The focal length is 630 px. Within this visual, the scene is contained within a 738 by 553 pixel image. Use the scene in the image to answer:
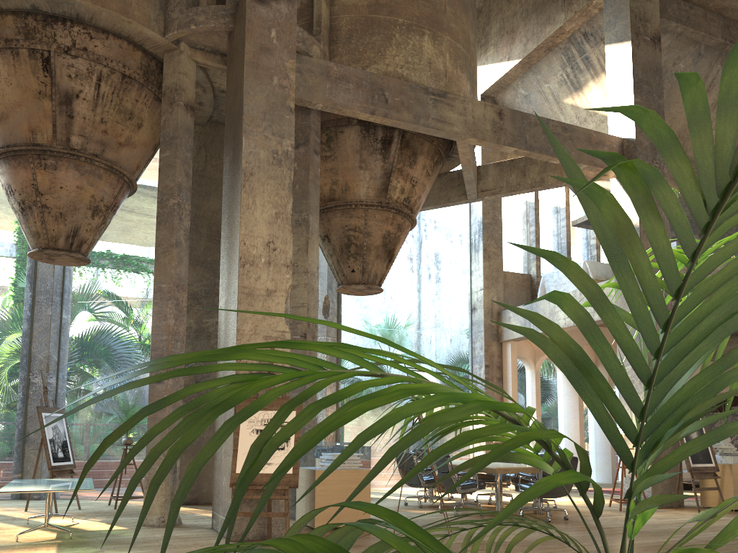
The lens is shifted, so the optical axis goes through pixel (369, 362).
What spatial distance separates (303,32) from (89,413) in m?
34.5

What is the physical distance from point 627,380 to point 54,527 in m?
7.71

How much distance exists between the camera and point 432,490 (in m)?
10.9

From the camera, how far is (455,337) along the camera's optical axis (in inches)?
2282

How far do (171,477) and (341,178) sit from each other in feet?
17.5

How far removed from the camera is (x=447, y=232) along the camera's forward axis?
5758 cm

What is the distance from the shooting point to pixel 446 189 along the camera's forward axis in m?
12.5

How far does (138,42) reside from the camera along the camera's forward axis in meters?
8.44

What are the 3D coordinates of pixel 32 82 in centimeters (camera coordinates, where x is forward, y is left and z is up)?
(811, 430, 358)

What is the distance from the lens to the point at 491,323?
1477 cm

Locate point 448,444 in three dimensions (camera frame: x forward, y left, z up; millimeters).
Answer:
(473, -60, -62)

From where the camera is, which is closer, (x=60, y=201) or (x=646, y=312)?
(x=646, y=312)

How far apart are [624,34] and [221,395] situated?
13.0 m

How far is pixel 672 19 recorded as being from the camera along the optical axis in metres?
11.8

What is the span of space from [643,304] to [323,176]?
10288 mm

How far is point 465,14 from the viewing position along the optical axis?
1044 cm

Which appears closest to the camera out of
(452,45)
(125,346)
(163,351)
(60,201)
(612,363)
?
(612,363)

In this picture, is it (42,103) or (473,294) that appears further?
(473,294)

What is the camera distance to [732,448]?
3862cm

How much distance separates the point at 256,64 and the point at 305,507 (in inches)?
212

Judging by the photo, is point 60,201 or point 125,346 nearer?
point 60,201

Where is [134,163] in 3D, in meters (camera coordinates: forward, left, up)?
(9.26, 3.43, 2.90)

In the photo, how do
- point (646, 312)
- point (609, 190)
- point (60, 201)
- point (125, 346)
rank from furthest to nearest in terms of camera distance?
point (125, 346) → point (609, 190) → point (60, 201) → point (646, 312)
